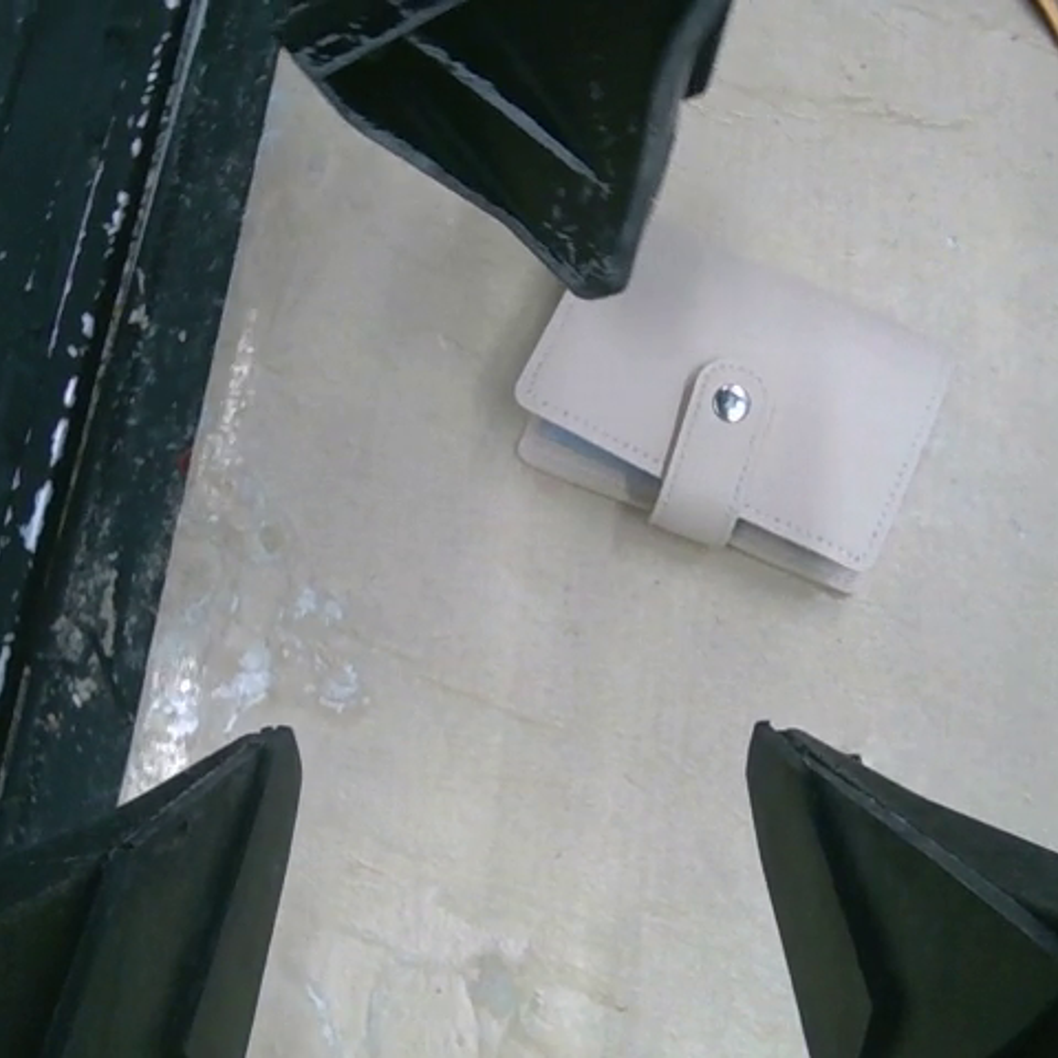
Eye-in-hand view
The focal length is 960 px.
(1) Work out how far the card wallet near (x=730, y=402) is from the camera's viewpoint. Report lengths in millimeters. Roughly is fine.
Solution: The card wallet near (x=730, y=402) sits about 250 millimeters away.
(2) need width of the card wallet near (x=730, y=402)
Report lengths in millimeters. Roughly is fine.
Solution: Roughly 104 millimeters.
